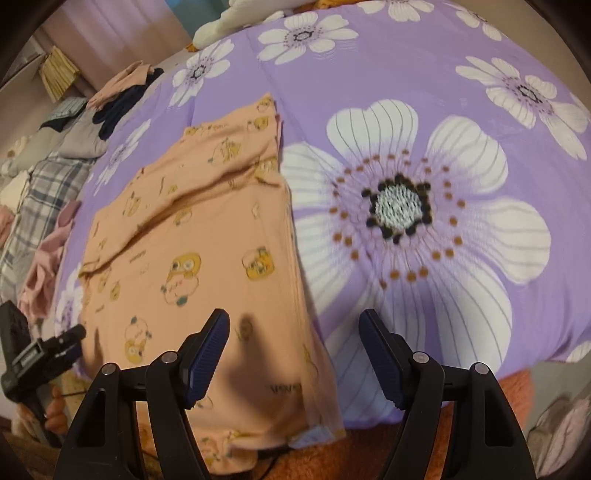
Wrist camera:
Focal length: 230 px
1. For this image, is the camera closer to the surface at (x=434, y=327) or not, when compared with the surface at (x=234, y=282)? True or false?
true
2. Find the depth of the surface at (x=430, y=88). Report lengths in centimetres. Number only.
18
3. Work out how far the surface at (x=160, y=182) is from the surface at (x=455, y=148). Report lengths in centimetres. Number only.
32
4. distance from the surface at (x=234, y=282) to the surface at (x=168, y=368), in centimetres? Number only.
9
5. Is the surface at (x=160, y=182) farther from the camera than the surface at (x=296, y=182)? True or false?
true
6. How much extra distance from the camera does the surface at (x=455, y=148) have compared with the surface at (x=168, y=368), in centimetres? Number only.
7
